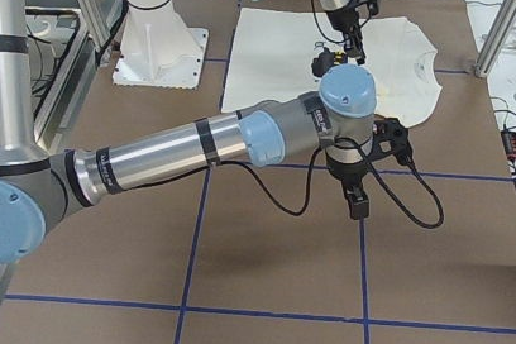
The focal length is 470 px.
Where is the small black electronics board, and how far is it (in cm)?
(514, 141), 137.5 cm
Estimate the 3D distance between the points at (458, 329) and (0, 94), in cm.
94.7
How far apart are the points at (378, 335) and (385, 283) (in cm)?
12.0
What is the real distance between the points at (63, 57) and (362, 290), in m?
2.21
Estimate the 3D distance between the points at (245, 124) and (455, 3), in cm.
134.2
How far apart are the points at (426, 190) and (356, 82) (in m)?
0.67
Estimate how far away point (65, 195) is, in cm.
69.5
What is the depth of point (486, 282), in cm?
105.7
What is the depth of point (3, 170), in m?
0.57
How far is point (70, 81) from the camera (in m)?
2.53
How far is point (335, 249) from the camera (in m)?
1.10
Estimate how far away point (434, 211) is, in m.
1.17
